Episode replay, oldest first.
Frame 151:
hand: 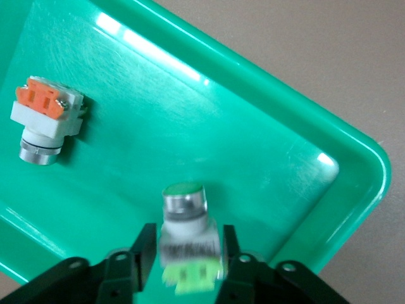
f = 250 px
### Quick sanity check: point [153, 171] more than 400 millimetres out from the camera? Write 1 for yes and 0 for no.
0

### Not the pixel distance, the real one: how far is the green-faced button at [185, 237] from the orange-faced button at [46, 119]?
130 millimetres

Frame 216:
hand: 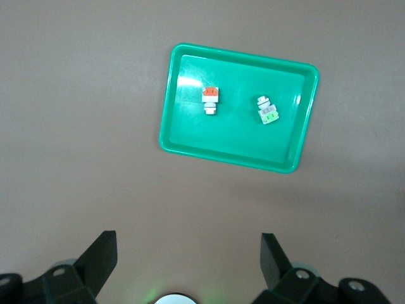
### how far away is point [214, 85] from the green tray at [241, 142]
151 millimetres

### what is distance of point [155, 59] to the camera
580 millimetres

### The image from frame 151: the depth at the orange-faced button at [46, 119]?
174 millimetres

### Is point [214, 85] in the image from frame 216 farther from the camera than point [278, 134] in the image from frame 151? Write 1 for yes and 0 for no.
1

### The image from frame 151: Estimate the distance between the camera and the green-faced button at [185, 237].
139 millimetres

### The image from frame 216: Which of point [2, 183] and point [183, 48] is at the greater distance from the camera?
Point [2, 183]

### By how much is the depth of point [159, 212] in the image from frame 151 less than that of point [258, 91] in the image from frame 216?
370 millimetres

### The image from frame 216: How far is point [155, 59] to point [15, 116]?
394 millimetres

